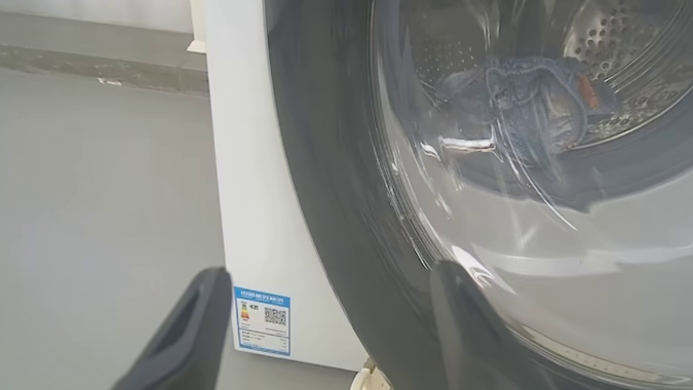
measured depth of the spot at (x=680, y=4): 40 cm.
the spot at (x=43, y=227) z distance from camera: 82 cm.
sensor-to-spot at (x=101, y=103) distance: 119 cm.
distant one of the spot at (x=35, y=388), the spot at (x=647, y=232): The spot at (x=35, y=388).
